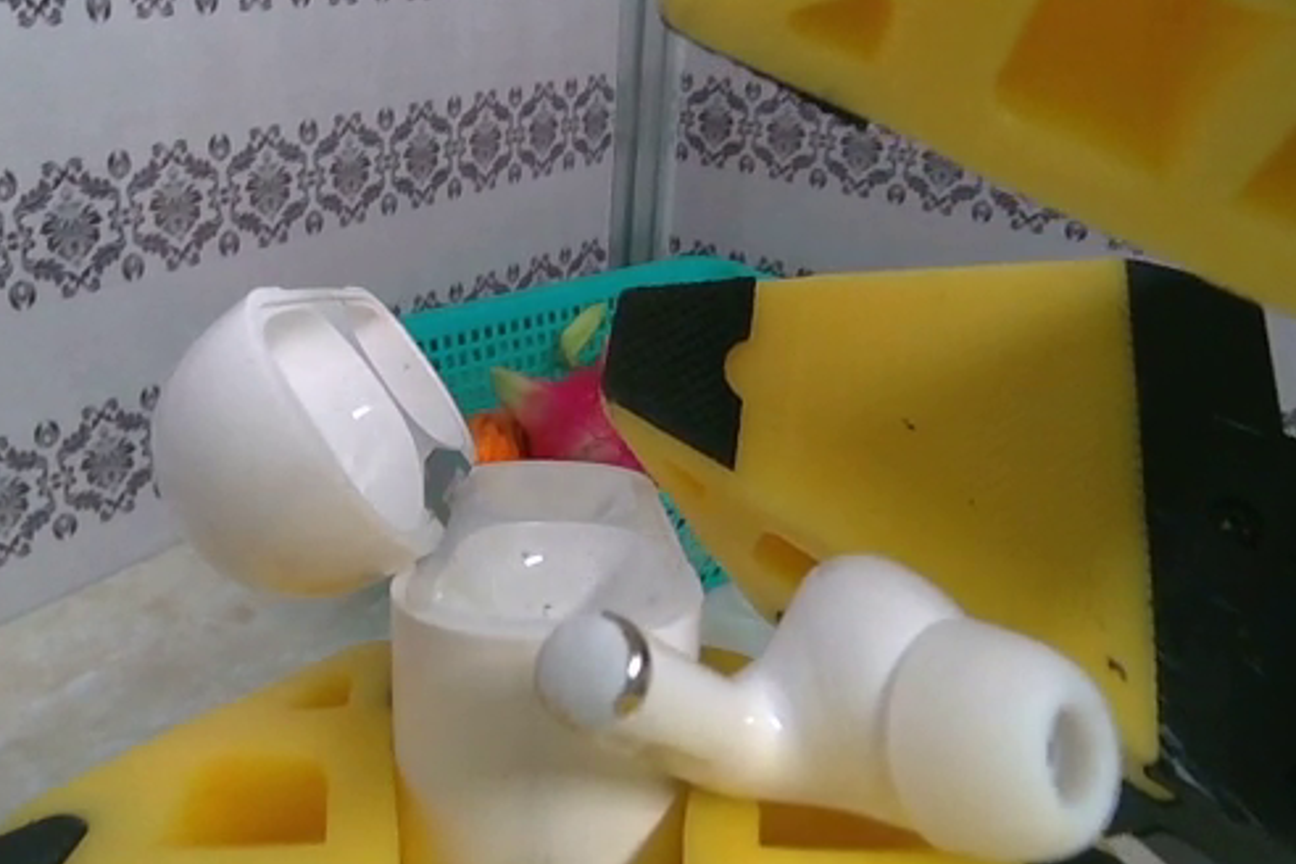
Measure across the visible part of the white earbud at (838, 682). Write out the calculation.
Physical span ~ 1.5 cm
Edge pixels: (807, 804), (872, 557)
Span in the image = sqrt((872 - 807)**2 + (804 - 557)**2) = 255 px
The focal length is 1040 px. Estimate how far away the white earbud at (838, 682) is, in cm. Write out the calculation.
Distance from the camera = focal length * physical span / span in the image = 1040 * 1.5 / 255 = 6.1 cm
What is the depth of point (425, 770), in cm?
6.6
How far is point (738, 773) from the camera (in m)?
0.060
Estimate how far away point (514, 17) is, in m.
0.713
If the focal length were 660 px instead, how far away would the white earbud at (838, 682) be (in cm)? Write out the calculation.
Distance from the camera = focal length * physical span / span in the image = 660 * 1.5 / 255 = 3.9 cm
